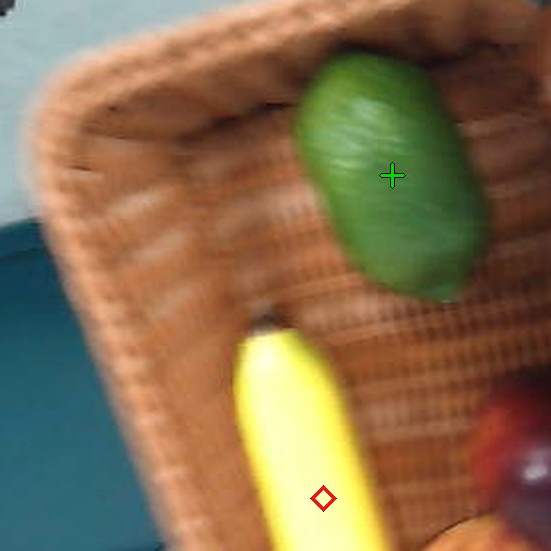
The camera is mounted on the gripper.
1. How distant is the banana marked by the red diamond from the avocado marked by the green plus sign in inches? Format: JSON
{"result_in": 4.7}
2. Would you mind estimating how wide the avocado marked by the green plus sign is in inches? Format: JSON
{"result_in": 1.9}
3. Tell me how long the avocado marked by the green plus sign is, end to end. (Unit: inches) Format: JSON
{"result_in": 3.4}
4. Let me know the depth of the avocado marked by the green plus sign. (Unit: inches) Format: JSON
{"result_in": 10.5}
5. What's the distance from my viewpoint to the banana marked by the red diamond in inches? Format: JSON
{"result_in": 12.1}
